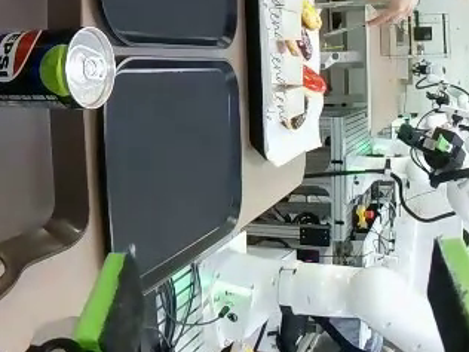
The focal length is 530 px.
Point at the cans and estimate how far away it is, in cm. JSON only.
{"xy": [36, 66], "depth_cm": 30.7}
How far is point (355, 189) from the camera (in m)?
2.618
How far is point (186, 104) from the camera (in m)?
0.689
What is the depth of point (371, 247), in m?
2.719
